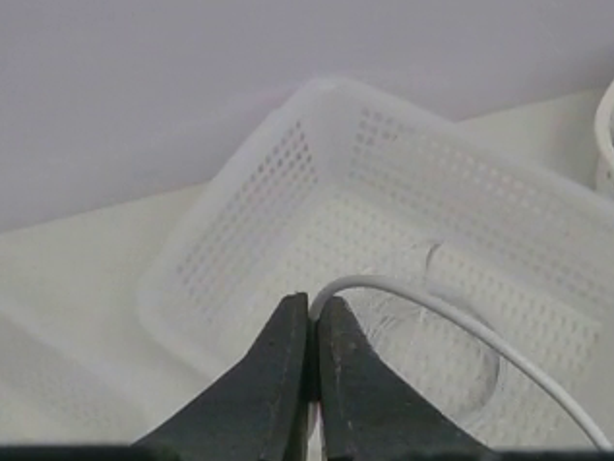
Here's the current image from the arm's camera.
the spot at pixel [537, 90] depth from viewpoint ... 0.729 m
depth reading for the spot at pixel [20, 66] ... 0.523 m
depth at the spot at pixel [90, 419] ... 0.553 m
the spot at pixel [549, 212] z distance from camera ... 0.584 m
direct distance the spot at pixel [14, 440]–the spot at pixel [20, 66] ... 0.280 m
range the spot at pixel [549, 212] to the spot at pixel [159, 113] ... 0.316 m
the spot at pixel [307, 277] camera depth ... 0.639 m
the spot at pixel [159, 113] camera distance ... 0.602 m
